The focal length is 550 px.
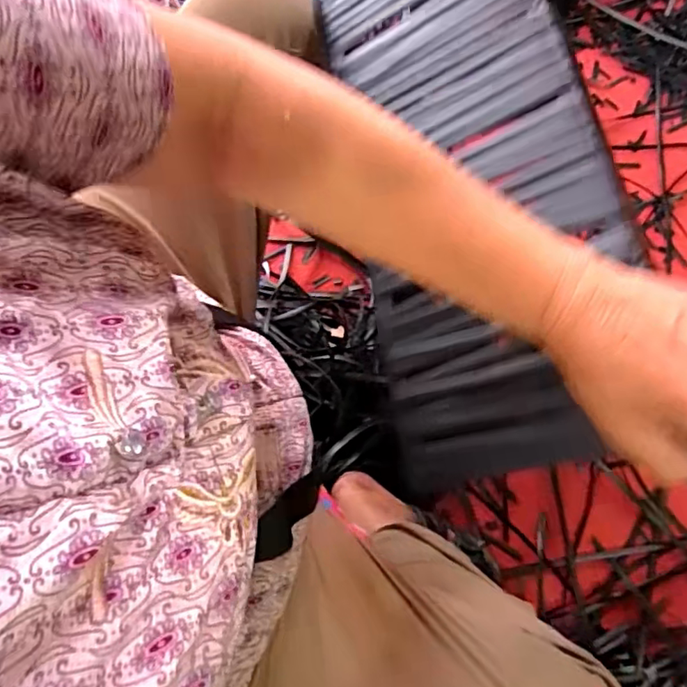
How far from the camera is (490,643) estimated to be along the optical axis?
1.465 feet

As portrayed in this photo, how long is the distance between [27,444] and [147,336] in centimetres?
7.3

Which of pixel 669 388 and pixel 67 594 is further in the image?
pixel 669 388

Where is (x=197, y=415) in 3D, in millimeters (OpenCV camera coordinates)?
(-72, 33, 290)

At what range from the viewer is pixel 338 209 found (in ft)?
0.976

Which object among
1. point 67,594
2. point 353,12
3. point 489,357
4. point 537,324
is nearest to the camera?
point 67,594

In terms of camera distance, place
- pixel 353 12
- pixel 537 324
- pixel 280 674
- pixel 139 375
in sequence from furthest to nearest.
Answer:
pixel 353 12
pixel 280 674
pixel 537 324
pixel 139 375

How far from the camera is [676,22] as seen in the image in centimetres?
94.4

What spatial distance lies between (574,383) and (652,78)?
0.933m

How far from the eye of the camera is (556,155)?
13.80 inches

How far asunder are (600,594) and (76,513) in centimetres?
77.9

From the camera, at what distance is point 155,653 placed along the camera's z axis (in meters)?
0.237

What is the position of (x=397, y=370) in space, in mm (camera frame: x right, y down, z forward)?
(40, 15, 402)

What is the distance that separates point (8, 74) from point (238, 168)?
0.373ft

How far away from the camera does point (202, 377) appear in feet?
0.983

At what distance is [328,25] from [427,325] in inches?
12.20

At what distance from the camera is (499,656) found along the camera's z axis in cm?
43.8

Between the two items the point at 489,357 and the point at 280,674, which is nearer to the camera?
the point at 489,357

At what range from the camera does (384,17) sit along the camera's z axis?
1.476 ft

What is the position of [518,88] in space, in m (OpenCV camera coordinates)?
(0.128, -0.186, 0.371)

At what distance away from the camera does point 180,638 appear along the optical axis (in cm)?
24.5

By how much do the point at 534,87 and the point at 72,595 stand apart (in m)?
0.384

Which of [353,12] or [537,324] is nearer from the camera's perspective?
[537,324]
